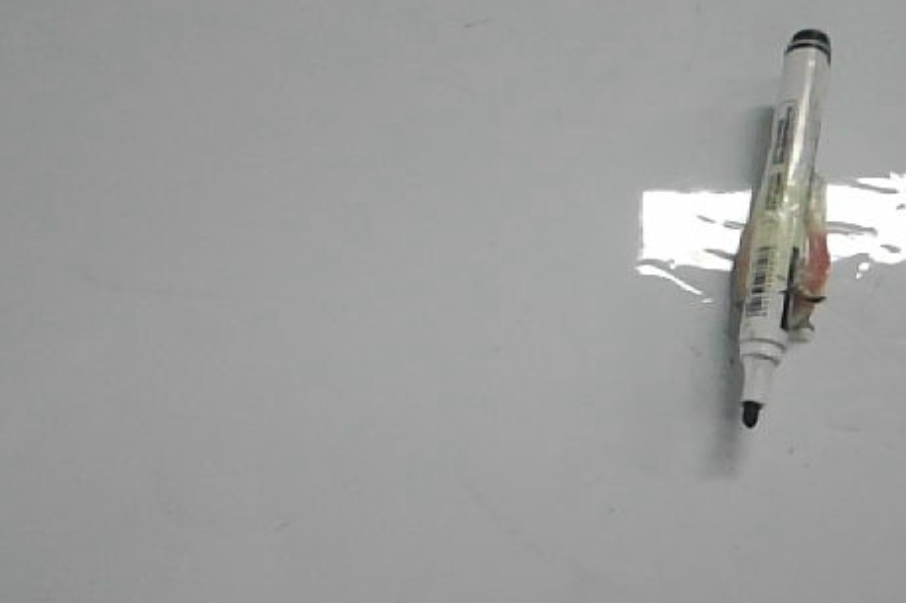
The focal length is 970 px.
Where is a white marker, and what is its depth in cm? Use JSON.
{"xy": [772, 248], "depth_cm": 30.0}
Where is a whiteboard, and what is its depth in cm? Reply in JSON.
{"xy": [333, 370], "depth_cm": 31.5}
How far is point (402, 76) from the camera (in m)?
0.35
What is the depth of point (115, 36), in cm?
35.7
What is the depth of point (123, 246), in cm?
33.0
